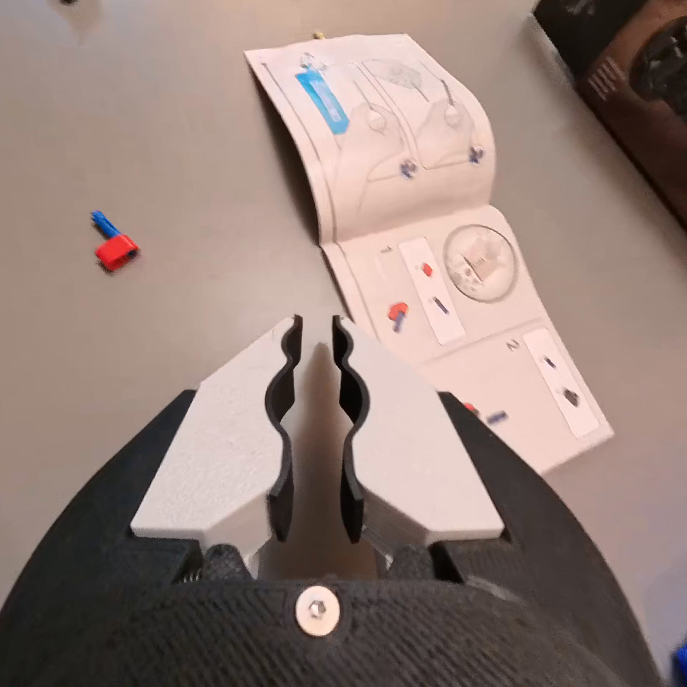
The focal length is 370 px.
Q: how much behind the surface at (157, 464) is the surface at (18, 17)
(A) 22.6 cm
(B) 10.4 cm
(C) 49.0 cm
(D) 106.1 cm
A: (B)
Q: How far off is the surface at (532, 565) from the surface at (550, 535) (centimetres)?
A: 0.7 cm
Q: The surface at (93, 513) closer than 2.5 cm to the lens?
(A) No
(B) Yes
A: (A)
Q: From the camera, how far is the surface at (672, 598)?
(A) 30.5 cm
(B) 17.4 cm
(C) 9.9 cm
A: (B)
